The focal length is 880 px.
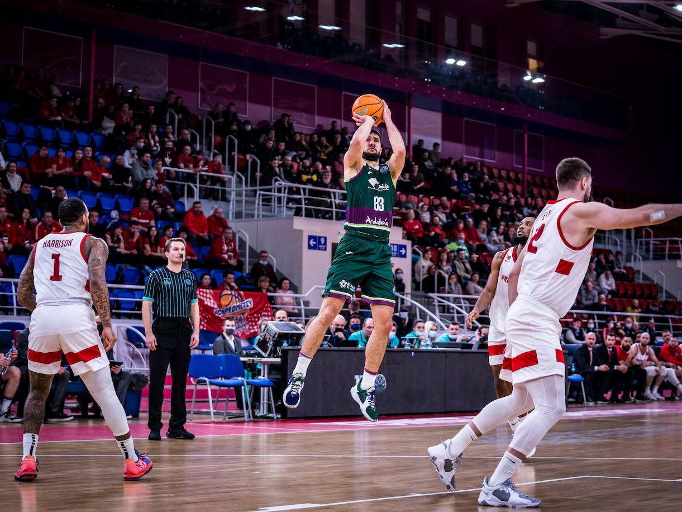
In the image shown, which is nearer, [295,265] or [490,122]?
[295,265]

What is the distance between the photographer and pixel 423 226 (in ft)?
81.0

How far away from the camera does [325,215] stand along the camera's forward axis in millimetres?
22794

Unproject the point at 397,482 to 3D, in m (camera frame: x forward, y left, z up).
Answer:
(6.67, -0.43, -1.72)

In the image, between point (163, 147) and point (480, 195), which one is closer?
point (163, 147)

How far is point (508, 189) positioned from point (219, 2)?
12.1m

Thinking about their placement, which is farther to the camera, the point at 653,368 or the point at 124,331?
the point at 653,368

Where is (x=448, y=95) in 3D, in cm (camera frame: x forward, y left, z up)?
(2968, -364, 540)

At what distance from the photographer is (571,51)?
3611 centimetres

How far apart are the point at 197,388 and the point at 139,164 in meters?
5.28

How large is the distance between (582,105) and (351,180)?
28.0 metres

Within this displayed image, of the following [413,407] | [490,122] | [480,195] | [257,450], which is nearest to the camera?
[257,450]

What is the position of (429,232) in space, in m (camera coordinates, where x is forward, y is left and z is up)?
(24.64, -2.49, 0.67)

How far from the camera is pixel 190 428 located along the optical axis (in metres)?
11.8

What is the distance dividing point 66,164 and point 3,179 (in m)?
1.58

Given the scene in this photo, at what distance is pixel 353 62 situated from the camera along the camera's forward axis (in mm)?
26818

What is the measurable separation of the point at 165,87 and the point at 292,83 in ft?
15.2

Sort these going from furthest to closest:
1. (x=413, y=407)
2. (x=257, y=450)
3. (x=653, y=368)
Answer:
(x=653, y=368)
(x=413, y=407)
(x=257, y=450)

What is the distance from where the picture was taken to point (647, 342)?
2042 centimetres

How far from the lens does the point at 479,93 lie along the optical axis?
3009 cm

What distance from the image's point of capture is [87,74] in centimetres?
2389

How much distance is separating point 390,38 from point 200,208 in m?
10.7

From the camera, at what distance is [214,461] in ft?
25.8
